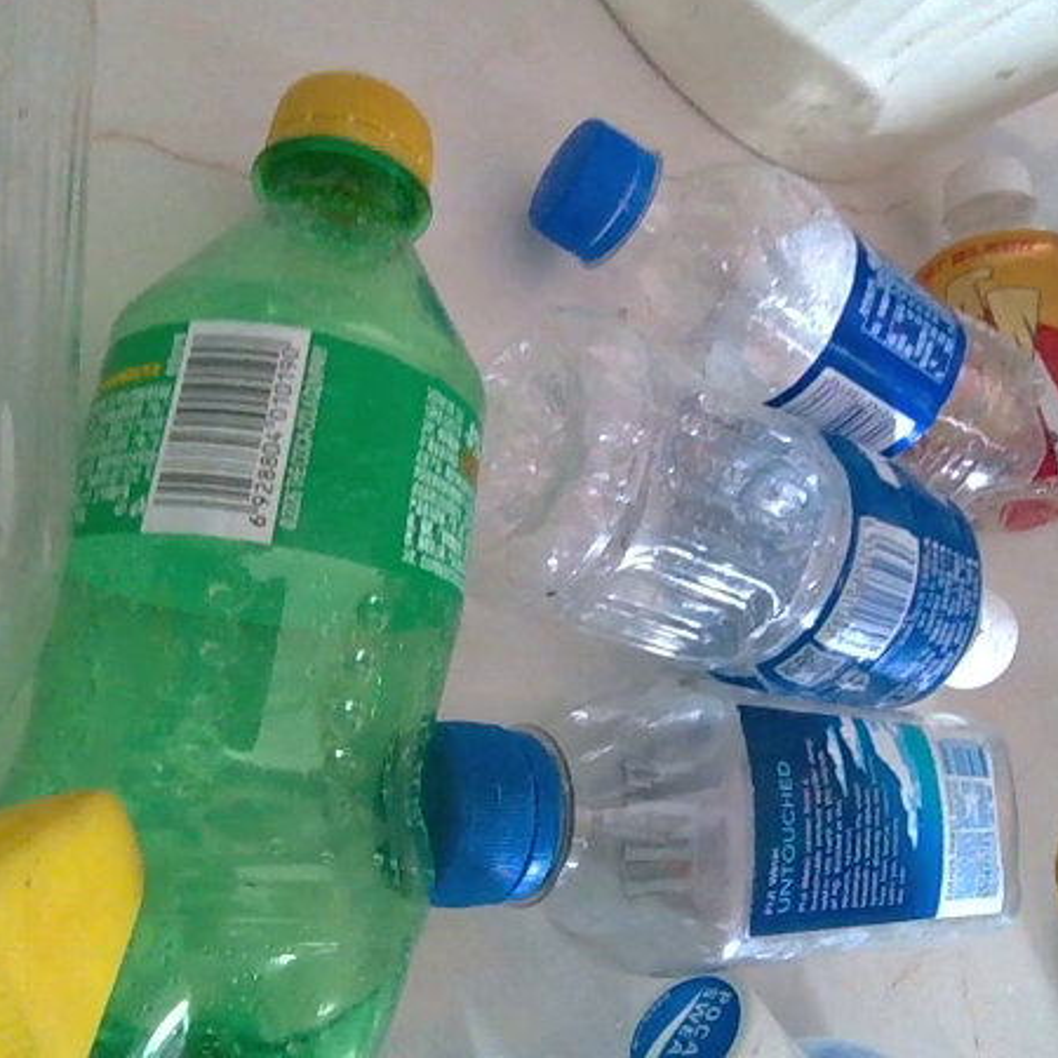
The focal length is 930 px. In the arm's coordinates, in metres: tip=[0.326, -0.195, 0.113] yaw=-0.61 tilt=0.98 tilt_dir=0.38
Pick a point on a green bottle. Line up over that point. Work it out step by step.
Green bottle: at (252, 645)
Going straight down, the gripper lands at: (393, 828)
Error right in the picture ≈ -0.023 m
Error up in the picture ≈ 0.022 m
Picture right, in the arm's axes = (cos(yaw), sin(yaw)) = (cos(-0.61), sin(-0.61)) = (0.820, -0.573)
Picture up, in the arm's axes = (-sin(yaw), cos(yaw)) = (0.573, 0.820)
Move = error right × picture right + error up × picture up = -0.023 × (0.820, -0.573) + 0.022 × (0.573, 0.820) = (-0.006, 0.031) m
New position = tip + move = (0.326, -0.195) + (-0.006, 0.031) = (0.320, -0.164) m
Distance to move = √((-0.006)² + 0.031²) = 0.032 m
Lined up already (within 0.02 m)? 0.032 ≥ 0.02, so no
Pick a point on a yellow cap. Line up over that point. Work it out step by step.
Yellow cap: at (339, 104)
Going straight down, the gripper lands at: (393, 828)
Error right in the picture ≈ -0.013 m
Error up in the picture ≈ 0.119 m
Picture right, in the arm's axes = (cos(yaw), sin(yaw)) = (cos(-0.61), sin(-0.61)) = (0.820, -0.573)
Picture up, in the arm's axes = (-sin(yaw), cos(yaw)) = (0.573, 0.820)
Move = error right × picture right + error up × picture up = -0.013 × (0.820, -0.573) + 0.119 × (0.573, 0.820) = (0.058, 0.105) m
New position = tip + move = (0.326, -0.195) + (0.058, 0.105) = (0.384, -0.090) m
Distance to move = √(0.058² + 0.105²) = 0.120 m
Lined up already (within 0.02 m)? 0.120 ≥ 0.02, so no
